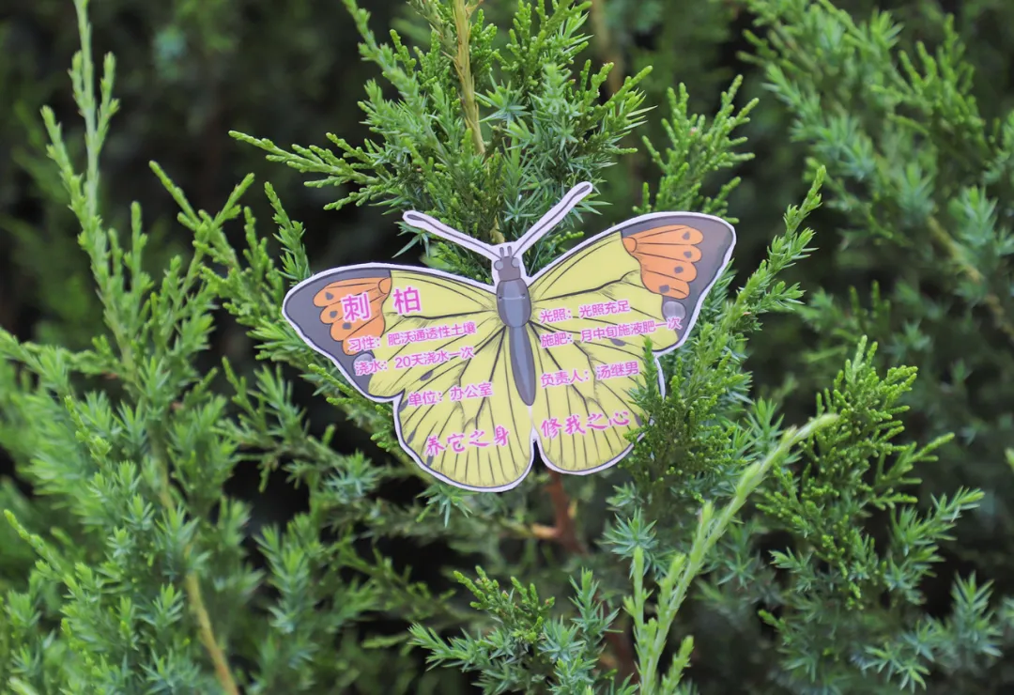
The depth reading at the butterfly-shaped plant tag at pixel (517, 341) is 531 mm.
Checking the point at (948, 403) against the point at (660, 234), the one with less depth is the point at (660, 234).
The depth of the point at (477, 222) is 541 mm.
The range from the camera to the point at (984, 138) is 665 mm.
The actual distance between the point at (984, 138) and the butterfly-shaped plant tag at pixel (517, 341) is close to 290 mm.
